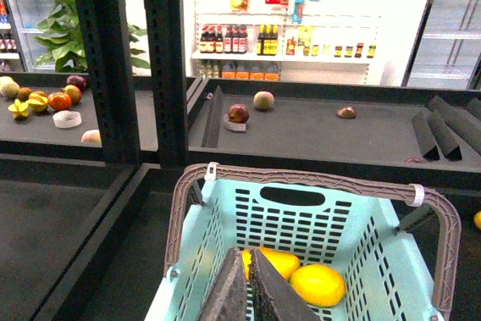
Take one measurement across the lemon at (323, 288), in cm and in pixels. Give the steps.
Actual span ~ 8.0 cm
Opposite edges: (297, 270), (340, 299)
Span in the image = sqrt((340 - 297)**2 + (299 - 270)**2) = 52 px
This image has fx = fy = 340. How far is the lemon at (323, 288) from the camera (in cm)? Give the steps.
Depth = focal length * actual span / span in the image = 340 * 8.0 / 52 = 52.3 cm
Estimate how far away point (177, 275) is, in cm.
38.8
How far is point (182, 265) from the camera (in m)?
0.406
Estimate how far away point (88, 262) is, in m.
0.587
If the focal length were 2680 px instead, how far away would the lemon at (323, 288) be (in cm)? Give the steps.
Depth = focal length * actual span / span in the image = 2680 * 8.0 / 52 = 412.3 cm
